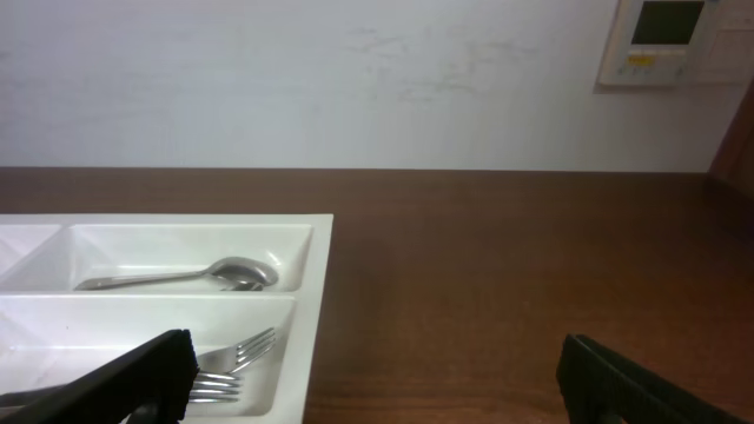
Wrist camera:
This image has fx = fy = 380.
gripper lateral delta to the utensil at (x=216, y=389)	11.1cm to the left
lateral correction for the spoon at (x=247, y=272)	left
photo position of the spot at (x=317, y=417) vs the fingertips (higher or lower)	lower
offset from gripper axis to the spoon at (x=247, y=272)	12.3cm to the left / 13.6cm down
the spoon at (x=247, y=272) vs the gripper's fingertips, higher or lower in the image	higher
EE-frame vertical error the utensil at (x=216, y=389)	15.2cm down
